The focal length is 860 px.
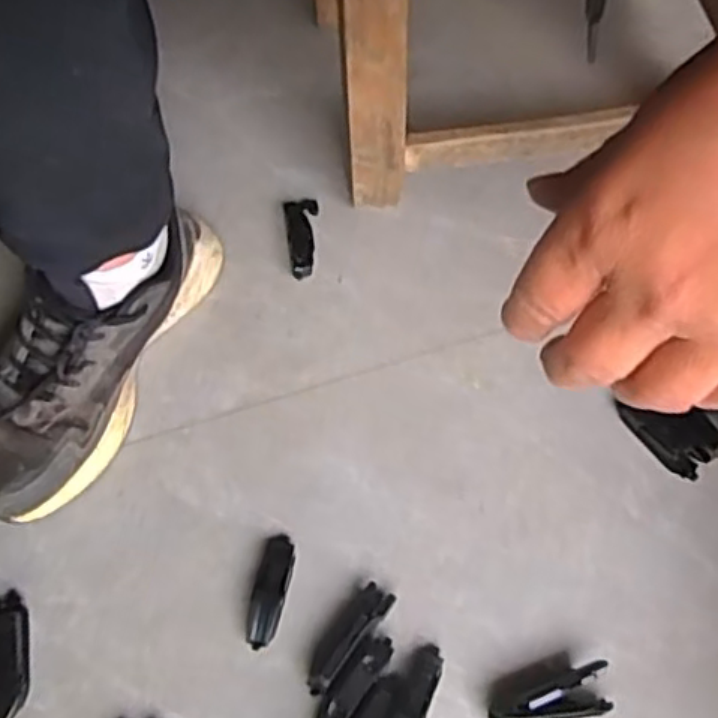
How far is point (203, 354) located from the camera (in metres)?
0.724

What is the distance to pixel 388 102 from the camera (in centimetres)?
69.1

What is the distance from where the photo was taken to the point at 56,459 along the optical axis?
0.628 meters

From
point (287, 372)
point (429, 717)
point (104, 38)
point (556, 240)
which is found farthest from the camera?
point (287, 372)

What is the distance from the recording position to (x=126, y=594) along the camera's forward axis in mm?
619

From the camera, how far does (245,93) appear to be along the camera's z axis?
88.3 cm

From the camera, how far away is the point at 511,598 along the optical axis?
623mm

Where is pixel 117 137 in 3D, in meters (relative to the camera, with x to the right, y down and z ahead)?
(-0.134, -0.123, 0.483)

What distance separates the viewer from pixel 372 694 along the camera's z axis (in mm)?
574

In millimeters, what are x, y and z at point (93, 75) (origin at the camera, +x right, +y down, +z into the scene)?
(-127, -135, 415)

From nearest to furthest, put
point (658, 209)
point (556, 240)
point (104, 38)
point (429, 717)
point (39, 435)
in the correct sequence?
point (658, 209) → point (556, 240) → point (104, 38) → point (429, 717) → point (39, 435)

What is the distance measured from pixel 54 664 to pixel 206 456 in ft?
0.605

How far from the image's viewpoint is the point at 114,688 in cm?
58.5

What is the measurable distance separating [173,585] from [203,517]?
0.054 meters

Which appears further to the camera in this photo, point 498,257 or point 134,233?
point 498,257

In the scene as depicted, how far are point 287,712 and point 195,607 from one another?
99mm

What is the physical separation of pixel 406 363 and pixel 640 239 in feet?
1.596

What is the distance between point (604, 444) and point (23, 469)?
0.444 metres

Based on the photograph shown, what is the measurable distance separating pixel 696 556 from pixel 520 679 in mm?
162

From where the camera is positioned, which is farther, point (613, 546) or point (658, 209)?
point (613, 546)

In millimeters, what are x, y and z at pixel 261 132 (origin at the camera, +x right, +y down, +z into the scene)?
(-96, -223, 854)

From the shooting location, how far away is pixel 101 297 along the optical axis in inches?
24.29
